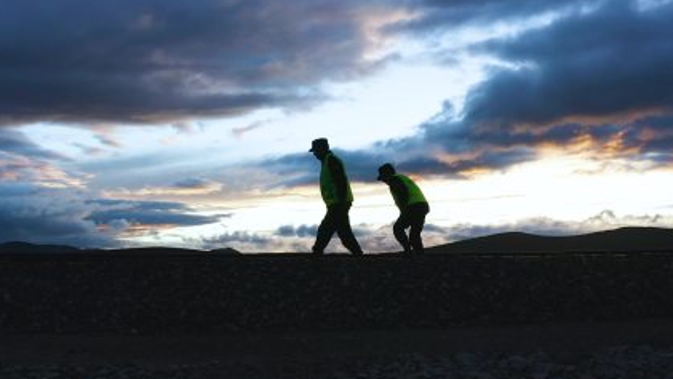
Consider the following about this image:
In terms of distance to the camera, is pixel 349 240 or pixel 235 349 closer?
pixel 235 349

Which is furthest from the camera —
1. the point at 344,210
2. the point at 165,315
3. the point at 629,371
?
the point at 344,210

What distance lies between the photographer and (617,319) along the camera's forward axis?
14.9m

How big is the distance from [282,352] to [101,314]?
3.10 m

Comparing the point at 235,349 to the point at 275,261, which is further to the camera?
the point at 275,261

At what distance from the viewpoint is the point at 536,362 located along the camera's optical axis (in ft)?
37.6

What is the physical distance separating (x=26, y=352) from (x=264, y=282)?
393 cm

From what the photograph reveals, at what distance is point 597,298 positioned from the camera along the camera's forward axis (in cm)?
1525

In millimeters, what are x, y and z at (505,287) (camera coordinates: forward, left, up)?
(14974, -2893, -1666)

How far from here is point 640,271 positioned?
53.2 feet

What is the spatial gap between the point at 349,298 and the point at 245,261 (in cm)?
187

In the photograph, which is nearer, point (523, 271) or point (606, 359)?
point (606, 359)

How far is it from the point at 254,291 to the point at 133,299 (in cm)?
193

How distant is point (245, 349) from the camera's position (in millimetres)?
12269

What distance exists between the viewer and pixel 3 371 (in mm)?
10742

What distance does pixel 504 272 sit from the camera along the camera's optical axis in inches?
602

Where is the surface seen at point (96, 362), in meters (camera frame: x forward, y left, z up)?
(11.41, 3.23, -2.32)

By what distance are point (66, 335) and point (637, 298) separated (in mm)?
9715

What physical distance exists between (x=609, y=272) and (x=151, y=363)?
344 inches

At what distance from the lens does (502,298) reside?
1473 centimetres

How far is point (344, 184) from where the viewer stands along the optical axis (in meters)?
16.1

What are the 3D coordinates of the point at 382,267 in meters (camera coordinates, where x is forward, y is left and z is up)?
(14.70, -0.78, -1.33)

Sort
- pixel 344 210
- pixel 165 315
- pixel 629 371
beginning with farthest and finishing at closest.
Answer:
pixel 344 210
pixel 165 315
pixel 629 371
